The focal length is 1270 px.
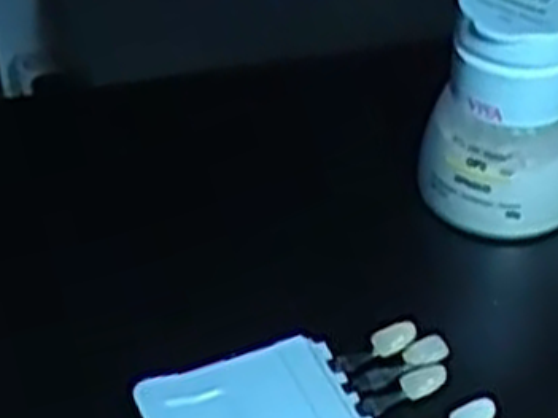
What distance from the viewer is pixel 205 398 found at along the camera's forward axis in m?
0.314

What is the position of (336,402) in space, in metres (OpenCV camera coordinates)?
(0.014, 0.048, 0.311)

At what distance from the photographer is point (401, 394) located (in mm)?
315

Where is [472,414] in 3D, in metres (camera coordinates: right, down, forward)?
(0.047, 0.050, 0.305)

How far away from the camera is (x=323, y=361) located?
12.68 inches

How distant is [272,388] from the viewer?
31.3cm

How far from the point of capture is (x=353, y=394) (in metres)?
0.315

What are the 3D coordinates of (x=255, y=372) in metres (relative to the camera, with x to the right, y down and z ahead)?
(-0.006, 0.041, 0.319)

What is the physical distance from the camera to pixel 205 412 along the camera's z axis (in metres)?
0.313

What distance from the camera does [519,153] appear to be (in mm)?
344

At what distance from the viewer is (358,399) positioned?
31.4cm

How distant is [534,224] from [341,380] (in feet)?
0.260

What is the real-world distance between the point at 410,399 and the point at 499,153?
75 millimetres

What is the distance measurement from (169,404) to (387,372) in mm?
55

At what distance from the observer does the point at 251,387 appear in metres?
0.315
